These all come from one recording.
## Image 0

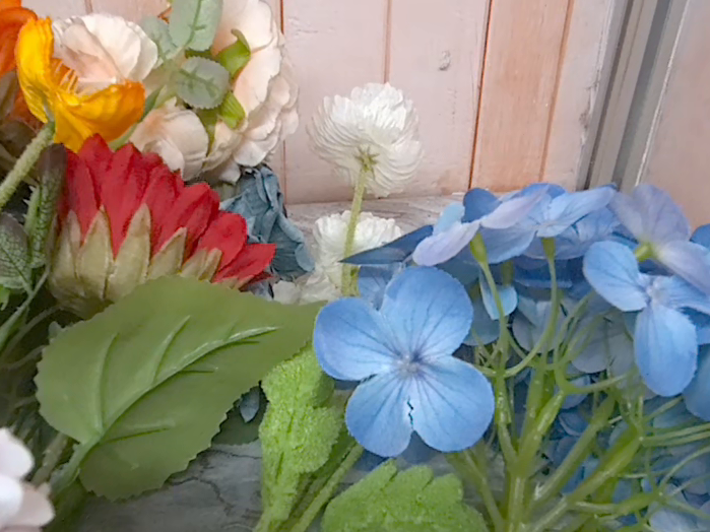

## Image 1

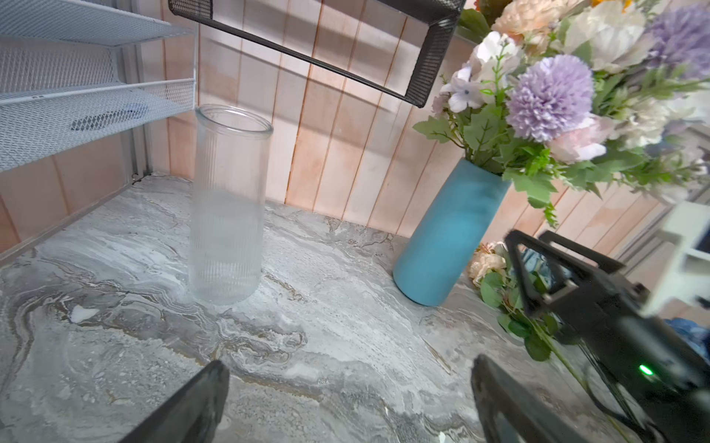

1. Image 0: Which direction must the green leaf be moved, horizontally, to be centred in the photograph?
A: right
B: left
A: right
